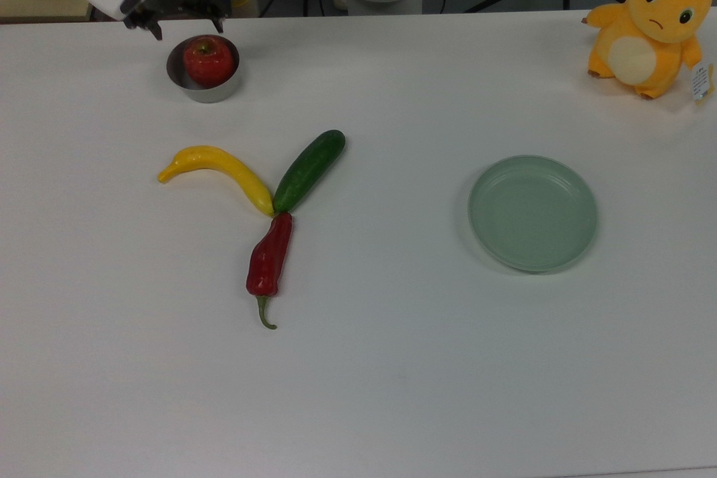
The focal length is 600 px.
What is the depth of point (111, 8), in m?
0.726
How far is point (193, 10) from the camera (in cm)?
85.4
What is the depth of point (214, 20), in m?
0.894
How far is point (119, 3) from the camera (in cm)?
72.4
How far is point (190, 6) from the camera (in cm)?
85.2
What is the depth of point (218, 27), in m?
0.917
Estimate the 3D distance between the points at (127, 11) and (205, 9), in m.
0.147
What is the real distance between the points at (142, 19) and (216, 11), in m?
0.105
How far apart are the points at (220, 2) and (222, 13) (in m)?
0.029
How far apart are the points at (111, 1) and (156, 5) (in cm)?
7.8
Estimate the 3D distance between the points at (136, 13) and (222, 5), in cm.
13.2
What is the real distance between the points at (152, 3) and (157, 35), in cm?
13.1
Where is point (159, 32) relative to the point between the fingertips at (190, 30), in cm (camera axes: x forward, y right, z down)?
-1.1, -4.3, 0.7
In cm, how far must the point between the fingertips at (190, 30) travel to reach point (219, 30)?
4.8
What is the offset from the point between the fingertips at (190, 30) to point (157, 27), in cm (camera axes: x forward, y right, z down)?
-2.2, -4.2, 0.4
